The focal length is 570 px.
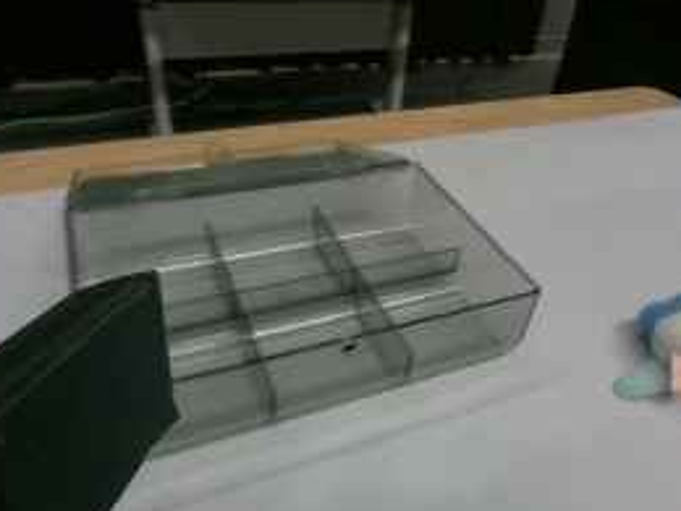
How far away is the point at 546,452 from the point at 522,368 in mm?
47

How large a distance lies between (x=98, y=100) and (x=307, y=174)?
1980 mm

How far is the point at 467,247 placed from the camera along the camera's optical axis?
0.29 meters

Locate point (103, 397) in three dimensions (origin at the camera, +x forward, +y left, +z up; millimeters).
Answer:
(73, 29, -18)

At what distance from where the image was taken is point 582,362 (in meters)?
0.27

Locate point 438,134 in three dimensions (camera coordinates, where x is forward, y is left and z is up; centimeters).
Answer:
(51.7, -9.1, 11.0)

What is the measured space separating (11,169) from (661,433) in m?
0.44

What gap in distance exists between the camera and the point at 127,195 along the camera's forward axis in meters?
0.30

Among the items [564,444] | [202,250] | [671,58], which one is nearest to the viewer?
[564,444]

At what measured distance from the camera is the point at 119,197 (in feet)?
0.96

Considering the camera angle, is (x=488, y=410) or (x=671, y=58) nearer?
(x=488, y=410)

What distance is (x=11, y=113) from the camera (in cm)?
193.9

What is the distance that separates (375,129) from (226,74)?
6.019ft

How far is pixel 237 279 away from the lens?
306mm

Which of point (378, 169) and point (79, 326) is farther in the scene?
point (378, 169)

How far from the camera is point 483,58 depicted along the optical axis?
2.62 metres

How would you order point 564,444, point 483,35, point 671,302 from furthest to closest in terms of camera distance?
point 483,35 > point 671,302 > point 564,444

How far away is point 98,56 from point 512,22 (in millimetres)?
1737

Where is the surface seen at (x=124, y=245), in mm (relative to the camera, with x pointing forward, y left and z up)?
(298, 108, 5)

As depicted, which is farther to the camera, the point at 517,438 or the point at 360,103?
the point at 360,103

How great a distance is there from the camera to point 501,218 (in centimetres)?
37.2

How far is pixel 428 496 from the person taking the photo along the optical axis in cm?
20.9

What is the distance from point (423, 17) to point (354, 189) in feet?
7.52
